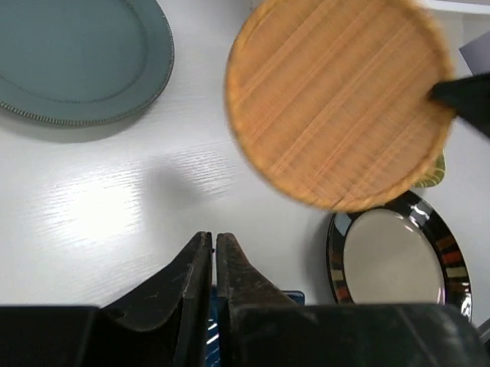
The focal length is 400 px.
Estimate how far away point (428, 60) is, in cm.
29.5
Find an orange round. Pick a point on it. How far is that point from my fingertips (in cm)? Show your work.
Where the fingertips would meet: pixel (212, 239), depth ≈ 14.9 cm
Orange round: pixel (336, 64), depth ≈ 29.2 cm
Ahead = object depth - fingertip depth = 29.2 - 14.9 = 14.3 cm
Right of the fingertips ≈ 8.6 cm
Down from the fingertips ≈ -11.4 cm
Straight-line distance = sqrt(ahead^2 + right^2 + down^2) = sqrt(14.3^2 + 8.6^2 + (-11.4)^2) = 20.2 cm
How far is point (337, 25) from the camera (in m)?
0.290
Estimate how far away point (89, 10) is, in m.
0.405
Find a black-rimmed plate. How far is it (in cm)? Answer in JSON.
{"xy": [393, 251], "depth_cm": 47.6}
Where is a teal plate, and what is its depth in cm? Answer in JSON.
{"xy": [56, 34], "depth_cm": 38.0}
